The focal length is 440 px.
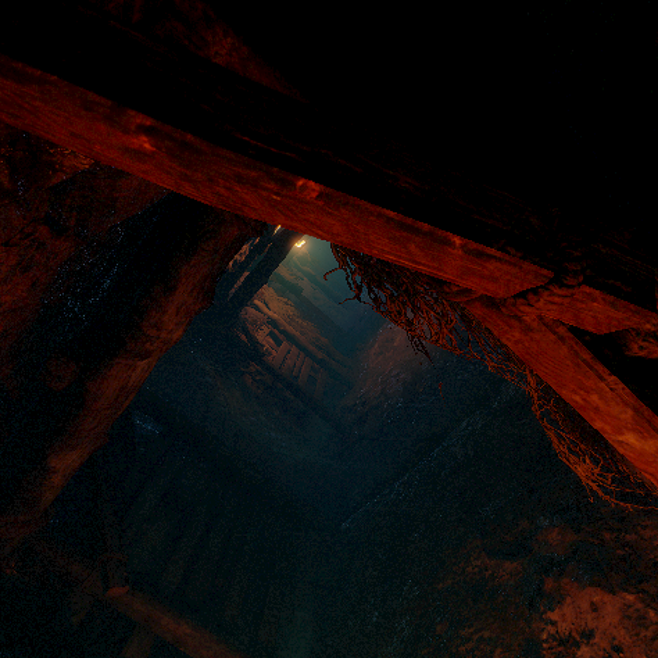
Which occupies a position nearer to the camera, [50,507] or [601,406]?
[601,406]

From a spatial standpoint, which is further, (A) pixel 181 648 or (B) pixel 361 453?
(B) pixel 361 453

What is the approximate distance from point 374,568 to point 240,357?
5.34 m

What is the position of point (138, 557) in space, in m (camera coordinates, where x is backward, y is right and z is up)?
(-4.96, -2.23, -2.67)

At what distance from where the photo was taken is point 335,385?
13161 mm

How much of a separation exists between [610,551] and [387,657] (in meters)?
2.49

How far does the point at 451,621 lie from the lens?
162 inches

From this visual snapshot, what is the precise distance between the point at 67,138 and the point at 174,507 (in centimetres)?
587

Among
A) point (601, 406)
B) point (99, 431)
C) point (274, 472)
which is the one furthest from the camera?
point (274, 472)

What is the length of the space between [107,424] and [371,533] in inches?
181

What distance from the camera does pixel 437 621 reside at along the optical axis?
166 inches

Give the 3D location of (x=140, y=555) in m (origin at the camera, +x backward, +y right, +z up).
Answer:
(-4.99, -2.21, -2.67)

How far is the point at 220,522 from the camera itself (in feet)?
18.9

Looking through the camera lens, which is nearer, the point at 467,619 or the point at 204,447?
the point at 467,619

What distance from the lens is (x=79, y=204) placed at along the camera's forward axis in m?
2.40

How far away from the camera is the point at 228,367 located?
380 inches

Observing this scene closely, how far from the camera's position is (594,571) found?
11.0 ft

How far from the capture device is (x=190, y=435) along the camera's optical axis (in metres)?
6.35

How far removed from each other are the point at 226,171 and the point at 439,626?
4.81 m

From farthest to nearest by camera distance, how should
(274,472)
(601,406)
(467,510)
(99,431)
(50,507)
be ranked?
(274,472), (467,510), (50,507), (99,431), (601,406)

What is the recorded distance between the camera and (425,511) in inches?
226

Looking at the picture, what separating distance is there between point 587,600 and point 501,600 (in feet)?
2.85

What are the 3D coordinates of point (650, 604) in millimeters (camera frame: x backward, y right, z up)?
(-2955, 2212, -1903)
